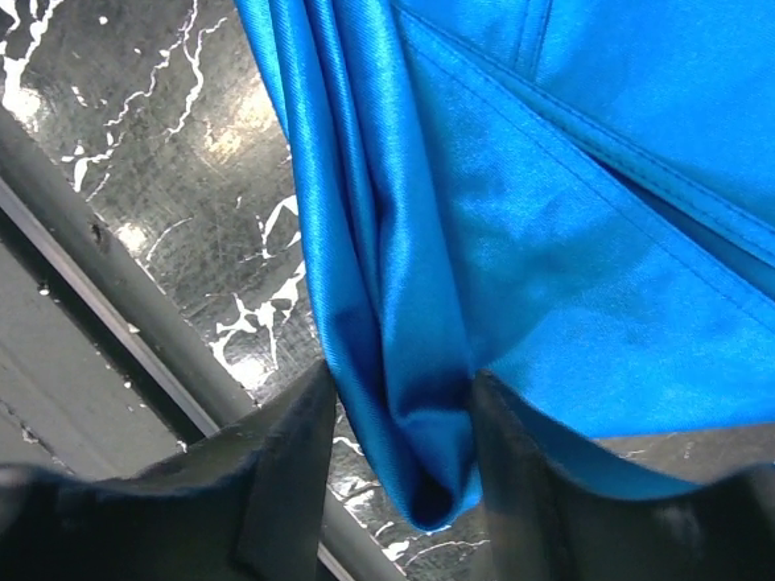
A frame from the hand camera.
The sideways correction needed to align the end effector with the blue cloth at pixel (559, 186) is 5 centimeters to the right.
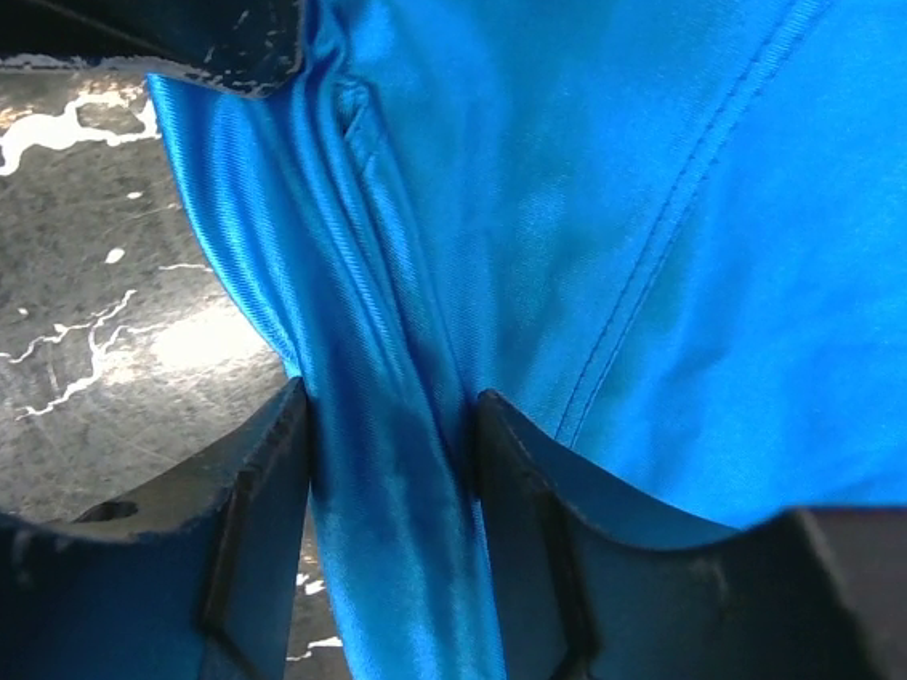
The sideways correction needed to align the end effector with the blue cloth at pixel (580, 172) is 4 centimeters to the right.
